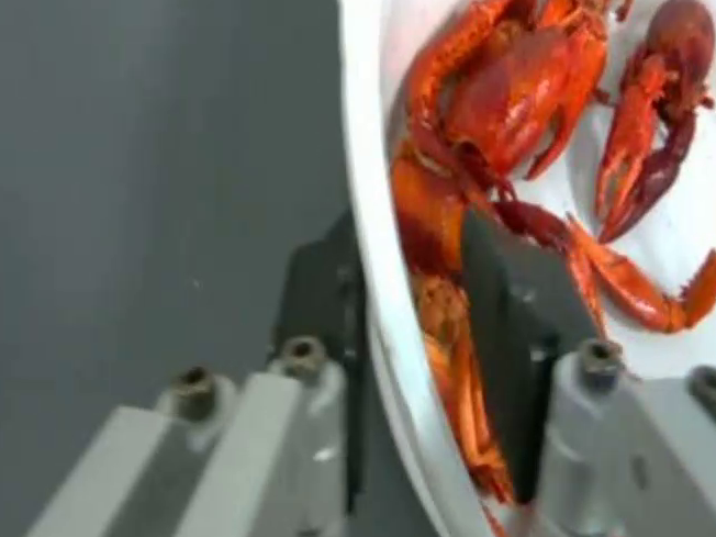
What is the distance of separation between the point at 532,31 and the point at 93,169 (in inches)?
5.94

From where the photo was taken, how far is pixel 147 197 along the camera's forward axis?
0.602 ft

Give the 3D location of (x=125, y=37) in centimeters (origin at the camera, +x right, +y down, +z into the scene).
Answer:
(-8.6, -6.5, 19.7)

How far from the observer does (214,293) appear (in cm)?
17.9

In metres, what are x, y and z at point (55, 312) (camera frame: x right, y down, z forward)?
(-0.095, 0.010, 0.169)

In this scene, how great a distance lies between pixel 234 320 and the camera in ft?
0.584

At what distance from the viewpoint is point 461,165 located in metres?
0.152

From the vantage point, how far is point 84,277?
174 mm

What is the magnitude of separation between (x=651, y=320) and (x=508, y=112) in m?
0.074

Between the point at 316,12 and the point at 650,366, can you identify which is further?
the point at 316,12

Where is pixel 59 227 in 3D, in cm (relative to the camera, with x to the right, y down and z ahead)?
(-9.8, -1.0, 17.6)

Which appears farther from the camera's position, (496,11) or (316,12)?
(316,12)

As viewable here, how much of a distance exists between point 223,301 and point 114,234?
4.0 cm

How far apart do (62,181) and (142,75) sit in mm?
40

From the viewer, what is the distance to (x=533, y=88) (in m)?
0.154

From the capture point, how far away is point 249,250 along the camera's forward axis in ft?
0.606

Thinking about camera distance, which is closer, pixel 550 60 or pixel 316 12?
pixel 550 60

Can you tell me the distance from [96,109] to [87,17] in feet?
0.099

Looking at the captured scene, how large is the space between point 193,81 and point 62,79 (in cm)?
4.5

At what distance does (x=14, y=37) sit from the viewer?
0.624 feet

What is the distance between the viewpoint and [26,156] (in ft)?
0.592
